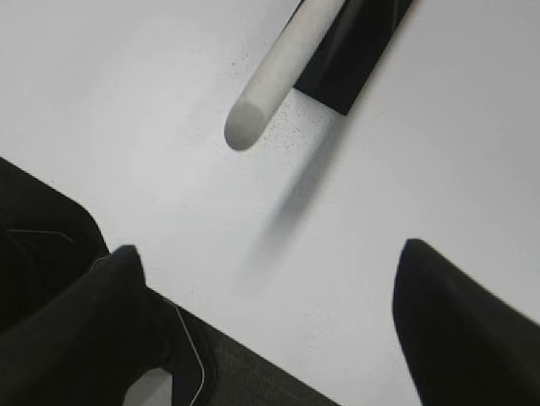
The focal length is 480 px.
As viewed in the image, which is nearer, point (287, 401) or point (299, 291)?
point (299, 291)

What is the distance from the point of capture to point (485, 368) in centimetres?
7.9

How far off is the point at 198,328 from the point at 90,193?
2.739 ft

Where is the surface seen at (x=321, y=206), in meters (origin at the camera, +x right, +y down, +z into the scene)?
(0.038, 0.003, 0.358)

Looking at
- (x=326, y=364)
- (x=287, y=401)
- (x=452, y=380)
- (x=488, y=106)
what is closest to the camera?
(x=452, y=380)

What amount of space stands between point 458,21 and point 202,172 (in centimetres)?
23.7

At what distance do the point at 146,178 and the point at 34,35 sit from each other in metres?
0.143

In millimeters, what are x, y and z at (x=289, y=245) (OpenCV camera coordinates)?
(14, 31, 353)

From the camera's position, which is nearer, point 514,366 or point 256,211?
point 514,366

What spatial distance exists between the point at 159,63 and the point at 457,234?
0.853 ft

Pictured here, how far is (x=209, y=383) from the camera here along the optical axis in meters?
1.122

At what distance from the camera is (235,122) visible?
8.82 inches

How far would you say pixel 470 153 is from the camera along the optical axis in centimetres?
36.6

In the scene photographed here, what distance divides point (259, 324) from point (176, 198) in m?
0.109

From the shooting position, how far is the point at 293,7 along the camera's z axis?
380mm

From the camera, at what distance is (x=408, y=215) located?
35.8cm

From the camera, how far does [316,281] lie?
35.0 cm

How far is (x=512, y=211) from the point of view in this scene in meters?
0.360

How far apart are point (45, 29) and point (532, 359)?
1.310 feet

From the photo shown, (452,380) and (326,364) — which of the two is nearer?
(452,380)

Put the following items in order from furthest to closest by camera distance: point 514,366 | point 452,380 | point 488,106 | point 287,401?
1. point 287,401
2. point 488,106
3. point 452,380
4. point 514,366

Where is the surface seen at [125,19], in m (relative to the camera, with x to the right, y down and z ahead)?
(-0.113, -0.144, 0.375)

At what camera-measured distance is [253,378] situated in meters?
1.122
